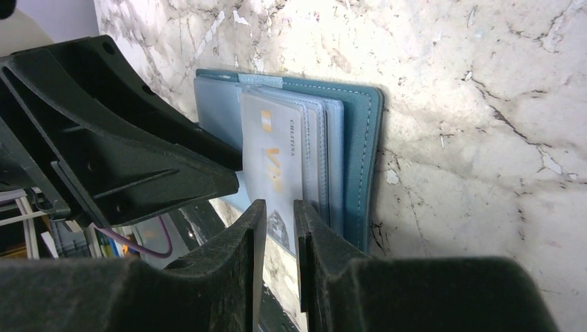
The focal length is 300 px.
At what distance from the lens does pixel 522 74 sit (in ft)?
0.259

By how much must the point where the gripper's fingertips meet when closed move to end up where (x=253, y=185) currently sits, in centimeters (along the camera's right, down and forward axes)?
(-1.9, -0.8, 3.5)

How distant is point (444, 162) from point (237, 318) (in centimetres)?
8.0

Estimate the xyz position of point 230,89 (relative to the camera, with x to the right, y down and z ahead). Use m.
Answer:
(-0.040, -0.048, 0.183)

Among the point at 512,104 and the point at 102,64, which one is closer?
the point at 512,104

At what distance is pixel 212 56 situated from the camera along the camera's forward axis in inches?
8.47

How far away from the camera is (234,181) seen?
0.179 metres

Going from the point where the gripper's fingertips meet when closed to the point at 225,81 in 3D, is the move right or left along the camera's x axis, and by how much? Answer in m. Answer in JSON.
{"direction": "left", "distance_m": 0.038}

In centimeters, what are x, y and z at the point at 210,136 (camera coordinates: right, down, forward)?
(-5.5, -2.0, 19.5)

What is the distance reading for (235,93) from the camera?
0.590 feet

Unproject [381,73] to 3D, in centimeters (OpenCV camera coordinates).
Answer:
(3.2, -3.5, 11.2)

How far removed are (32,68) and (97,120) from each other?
0.034 metres

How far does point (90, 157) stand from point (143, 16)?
228 millimetres

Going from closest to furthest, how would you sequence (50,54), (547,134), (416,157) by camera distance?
(547,134), (416,157), (50,54)

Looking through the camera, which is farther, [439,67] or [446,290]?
[439,67]

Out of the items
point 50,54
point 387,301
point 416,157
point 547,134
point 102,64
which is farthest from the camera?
point 102,64

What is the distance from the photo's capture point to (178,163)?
16.8 cm

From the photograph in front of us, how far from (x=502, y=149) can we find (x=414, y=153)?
1.11 inches

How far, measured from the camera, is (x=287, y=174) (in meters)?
0.153

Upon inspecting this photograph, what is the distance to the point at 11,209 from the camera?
2.207 m

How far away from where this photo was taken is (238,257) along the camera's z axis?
0.080 metres

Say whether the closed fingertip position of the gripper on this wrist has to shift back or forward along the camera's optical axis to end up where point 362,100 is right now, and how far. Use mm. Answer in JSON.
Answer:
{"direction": "back", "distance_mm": 33}

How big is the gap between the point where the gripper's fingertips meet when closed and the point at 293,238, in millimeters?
28

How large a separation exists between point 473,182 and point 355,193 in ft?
0.149

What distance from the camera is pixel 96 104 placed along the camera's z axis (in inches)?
6.02

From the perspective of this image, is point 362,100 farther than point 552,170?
Yes

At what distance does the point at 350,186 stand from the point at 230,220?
0.163 metres
